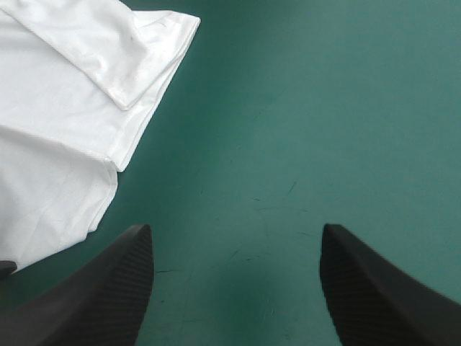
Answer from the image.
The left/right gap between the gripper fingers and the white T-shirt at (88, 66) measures sixteen centimetres to the left.
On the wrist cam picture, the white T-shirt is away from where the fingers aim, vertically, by three centimetres up.
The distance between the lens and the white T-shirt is thirty-nine centimetres.
